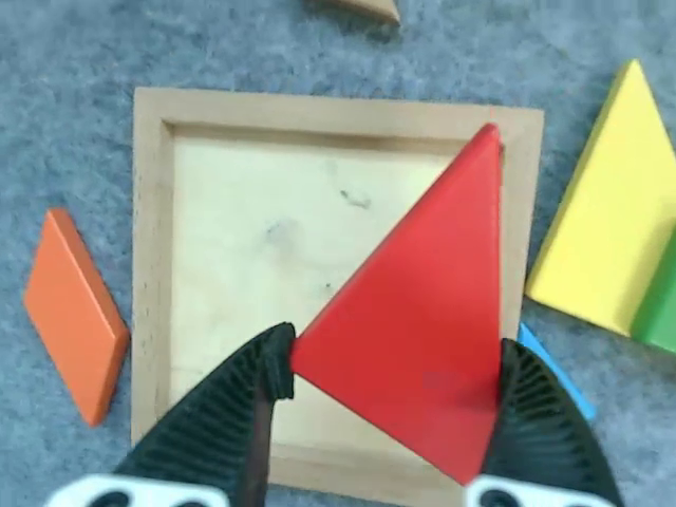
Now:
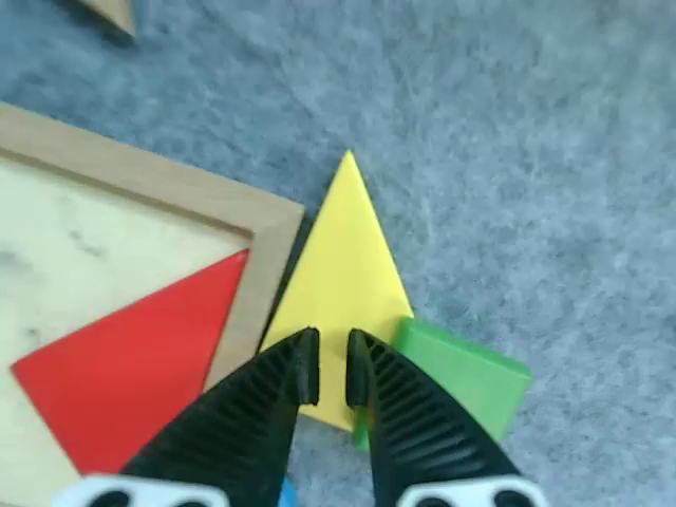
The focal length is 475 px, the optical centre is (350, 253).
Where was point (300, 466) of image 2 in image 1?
[607, 394]
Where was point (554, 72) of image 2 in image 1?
out of view
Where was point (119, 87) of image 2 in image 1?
[390, 75]
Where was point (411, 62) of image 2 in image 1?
out of view
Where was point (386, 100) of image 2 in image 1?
[634, 23]
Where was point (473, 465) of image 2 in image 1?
on the gripper
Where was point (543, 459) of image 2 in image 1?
out of view
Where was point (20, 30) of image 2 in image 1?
[301, 49]
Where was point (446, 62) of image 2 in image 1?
out of view
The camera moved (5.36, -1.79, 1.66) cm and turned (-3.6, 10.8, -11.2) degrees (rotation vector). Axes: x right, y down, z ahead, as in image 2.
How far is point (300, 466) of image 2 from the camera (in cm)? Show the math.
Match in image 1: (607, 394)
Lens distortion: small
With the camera's turn undone = (607, 394) rotated by (3.6, -10.8, 11.2) degrees = (472, 388)
Shift in x = 472 − 300 = 172 px
Pixels from centre = 472 − 350 = 122 px
Depth = (focal length × move right − pixels from centre × move ahead) ÷ shift = (475 × 5.36 − 122 × 1.66) ÷ 172 = (2546 − 202.52) ÷ 172 = 2343.48 ÷ 172 = 13.6 cm
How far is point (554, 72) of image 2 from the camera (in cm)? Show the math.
Match in image 1: out of view, so can't triangulate
Depth ≈ 11.9 cm
